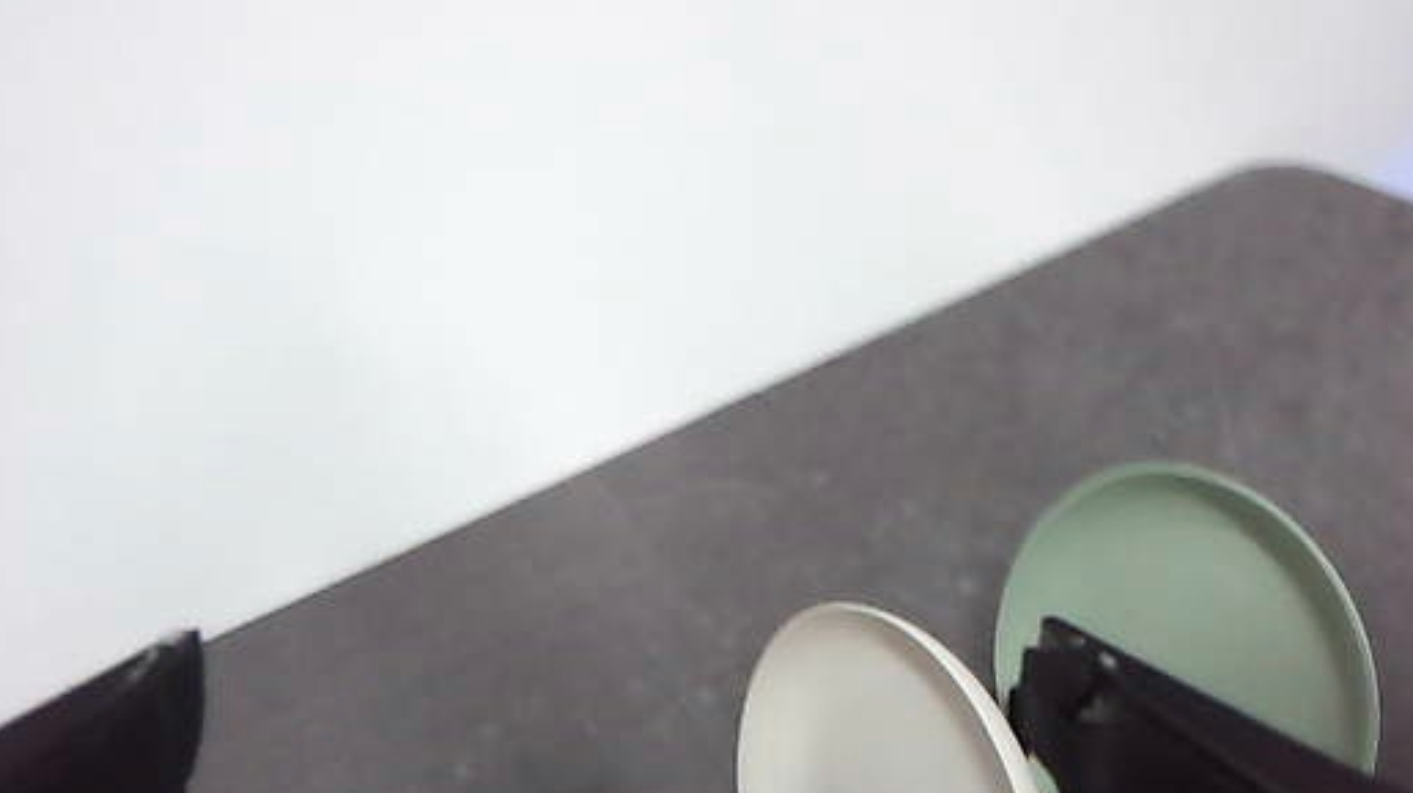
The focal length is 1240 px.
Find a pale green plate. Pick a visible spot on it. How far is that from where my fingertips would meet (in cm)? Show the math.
Where the fingertips would meet: at (617, 665), depth ~ 13.3 cm
Pale green plate: at (1167, 561), depth ~ 61.0 cm
Ahead = object depth - fingertip depth = 61.0 - 13.3 = 47.7 cm
Right of the fingertips ~ 26.8 cm
Down from the fingertips ~ 4.5 cm
Total distance = sqrt(ahead**2 + right**2 + down**2) = sqrt(47.7**2 + 26.8**2 + 4.5**2) = 54.9 cm
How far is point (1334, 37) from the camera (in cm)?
113.7
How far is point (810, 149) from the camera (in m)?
0.94
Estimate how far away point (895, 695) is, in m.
0.56
